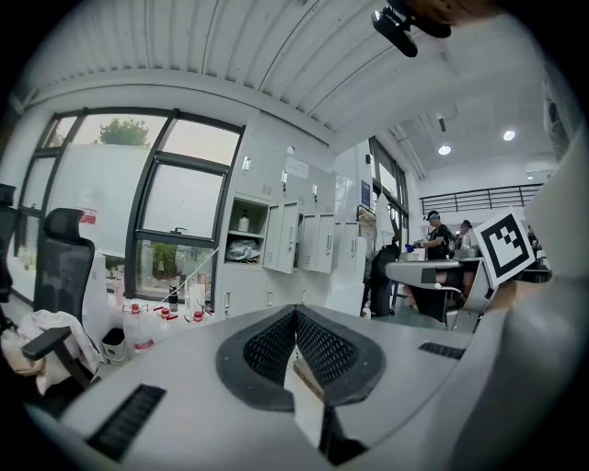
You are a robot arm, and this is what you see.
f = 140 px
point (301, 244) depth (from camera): 109cm.
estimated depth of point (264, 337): 7cm.
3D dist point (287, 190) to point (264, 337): 104cm.
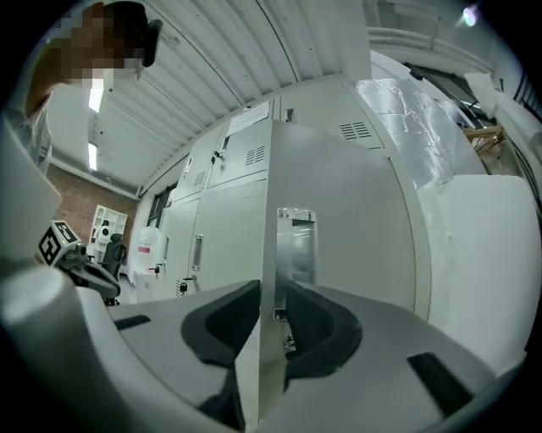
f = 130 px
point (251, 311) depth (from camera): 9cm.
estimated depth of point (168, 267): 44cm.
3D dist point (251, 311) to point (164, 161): 344cm.
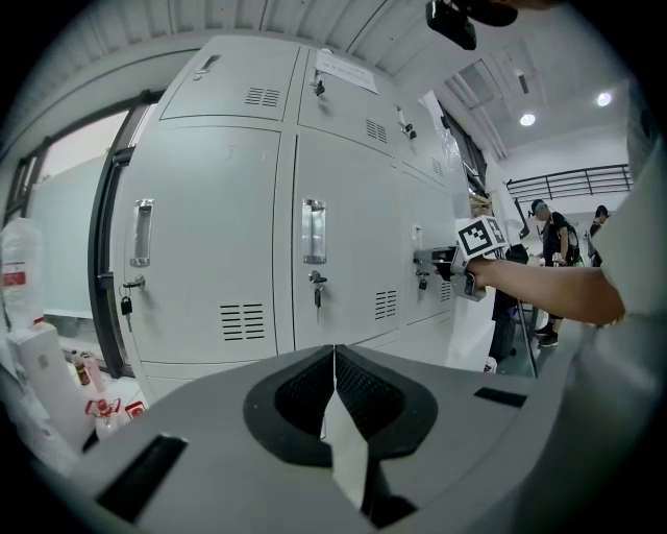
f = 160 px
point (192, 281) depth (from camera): 19cm.
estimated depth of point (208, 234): 20cm.
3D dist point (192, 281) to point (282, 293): 15cm.
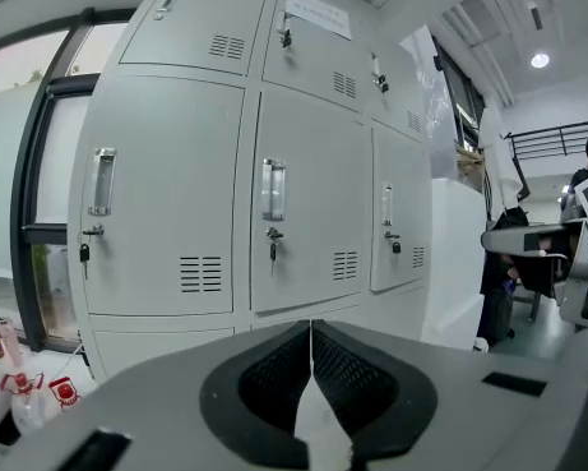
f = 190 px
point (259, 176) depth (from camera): 34cm.
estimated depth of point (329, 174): 39cm.
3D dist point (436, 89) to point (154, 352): 147cm.
